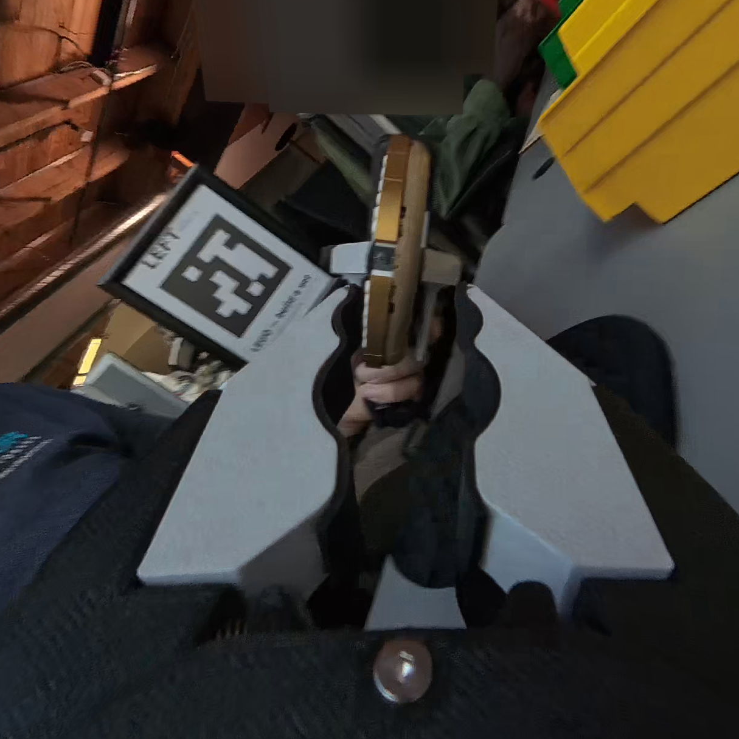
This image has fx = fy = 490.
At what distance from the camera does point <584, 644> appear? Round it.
Approximately 5 centimeters.
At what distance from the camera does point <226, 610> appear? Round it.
Approximately 7 centimeters.
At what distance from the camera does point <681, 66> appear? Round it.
Approximately 21 centimeters.
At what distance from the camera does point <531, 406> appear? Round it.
Approximately 9 centimeters.
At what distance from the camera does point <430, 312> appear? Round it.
Approximately 25 centimeters.
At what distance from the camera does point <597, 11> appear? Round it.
Approximately 35 centimeters.
